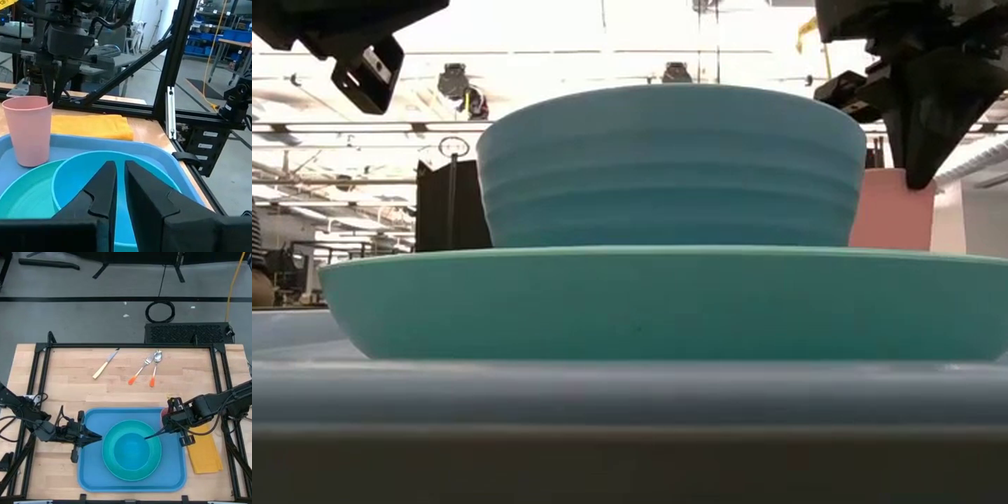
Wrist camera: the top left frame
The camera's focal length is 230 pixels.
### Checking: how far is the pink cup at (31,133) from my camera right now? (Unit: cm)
34.6cm from the camera.

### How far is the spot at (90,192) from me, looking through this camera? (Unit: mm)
Looks like 72mm.

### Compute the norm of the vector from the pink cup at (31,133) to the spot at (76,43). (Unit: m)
About 0.156m, straight-line.

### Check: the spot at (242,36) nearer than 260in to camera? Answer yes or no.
Yes

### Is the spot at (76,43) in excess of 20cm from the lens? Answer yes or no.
Yes

